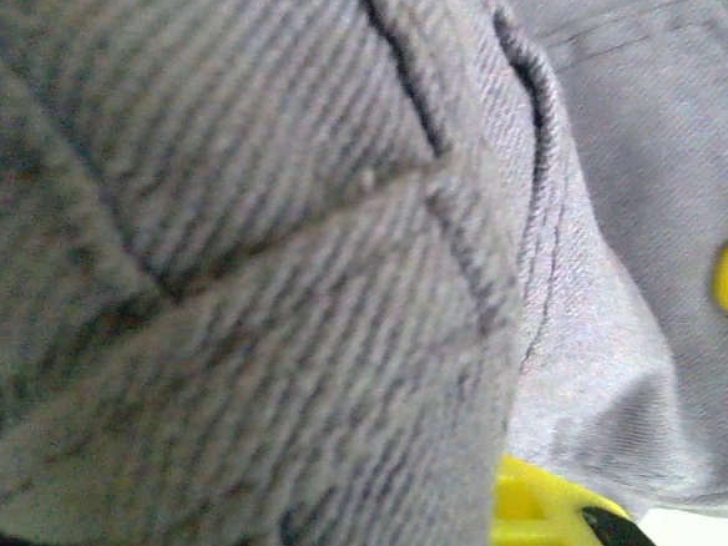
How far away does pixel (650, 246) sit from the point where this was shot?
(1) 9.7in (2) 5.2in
2
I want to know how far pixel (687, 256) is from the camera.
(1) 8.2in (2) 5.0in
2
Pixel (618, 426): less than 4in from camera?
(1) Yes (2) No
2
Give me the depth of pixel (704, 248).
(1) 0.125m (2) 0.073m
1
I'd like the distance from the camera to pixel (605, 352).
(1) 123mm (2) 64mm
1
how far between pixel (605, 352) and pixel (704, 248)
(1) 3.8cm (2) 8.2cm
1
